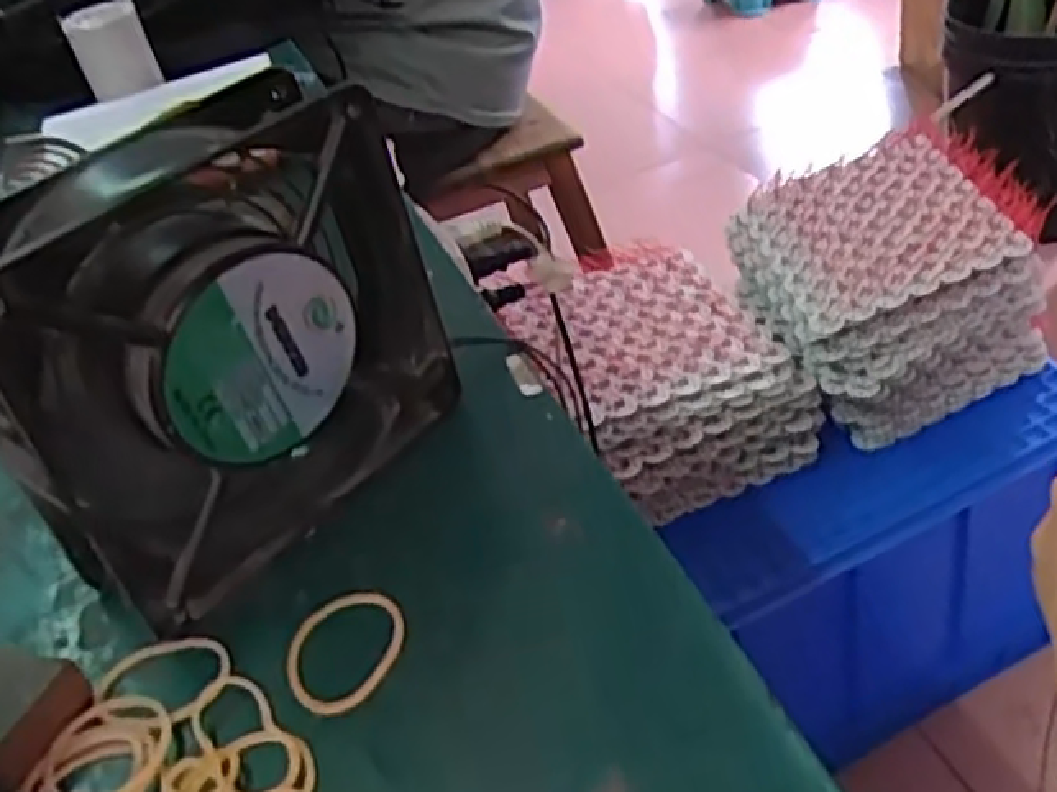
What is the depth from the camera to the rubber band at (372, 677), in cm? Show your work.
Opposite edges: (344, 594), (344, 714)
Physical size across the line of sight ≈ 3.2 cm
Apparent size = 714 − 594 = 120 px
Focal length ≈ 1040 px
Depth = focal length × physical size / apparent size = 1040 × 3.2 / 120 = 27.7 cm
